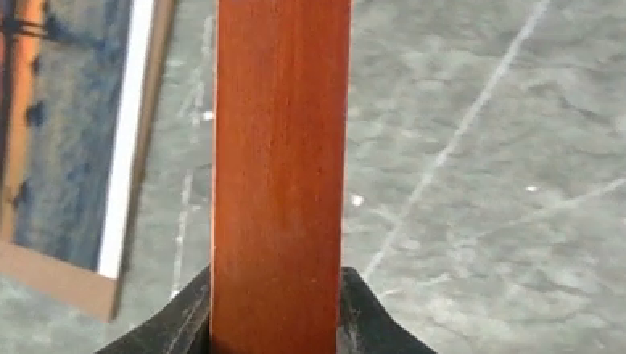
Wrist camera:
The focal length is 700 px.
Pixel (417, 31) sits thirty-nine centimetres from the camera.
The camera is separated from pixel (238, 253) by ten centimetres.
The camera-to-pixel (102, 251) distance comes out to forty-eight centimetres.
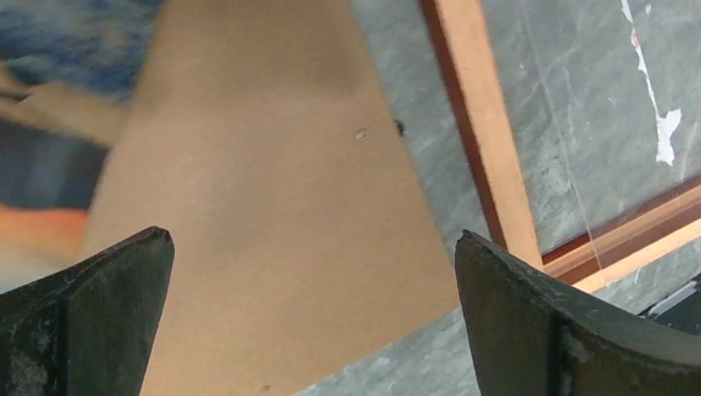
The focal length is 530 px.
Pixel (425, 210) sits twenty-three centimetres from the camera.
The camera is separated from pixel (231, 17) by seventeen centimetres.
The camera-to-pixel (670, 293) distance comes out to thirty-three centimetres.
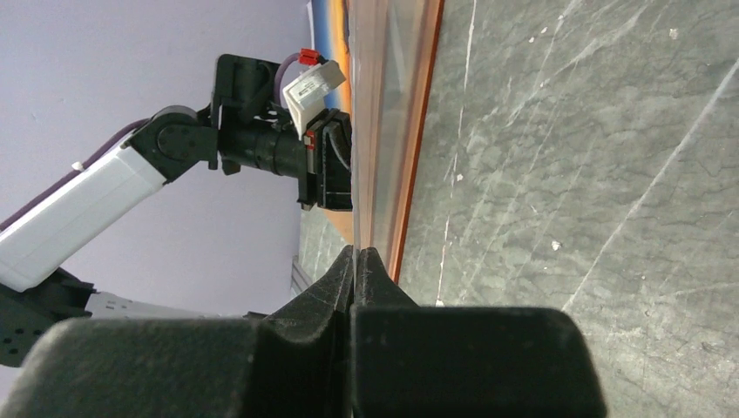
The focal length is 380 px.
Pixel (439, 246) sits thirty-six centimetres from the camera.
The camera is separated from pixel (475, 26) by thirty-two centimetres.
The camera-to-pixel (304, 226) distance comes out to seventy-nine centimetres.
